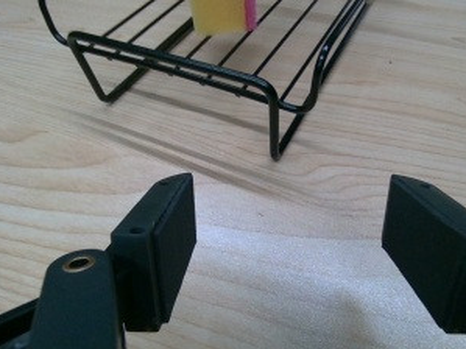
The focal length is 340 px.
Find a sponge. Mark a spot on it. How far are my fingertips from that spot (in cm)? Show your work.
Where the fingertips would meet: pixel (289, 206), depth: about 11.2 cm
Sponge: pixel (220, 16), depth: about 16.0 cm
Forward = object depth - fingertip depth = 16.0 - 11.2 = 4.8 cm
Right of the fingertips: about -2.9 cm
Down from the fingertips: about -8.7 cm
Total distance = sqrt(forward^2 + right^2 + down^2) = sqrt(4.8^2 + (-2.9)^2 + (-8.7)^2) = 10.4 cm
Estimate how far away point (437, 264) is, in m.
0.077
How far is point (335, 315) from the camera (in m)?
0.122
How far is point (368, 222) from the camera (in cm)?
14.4
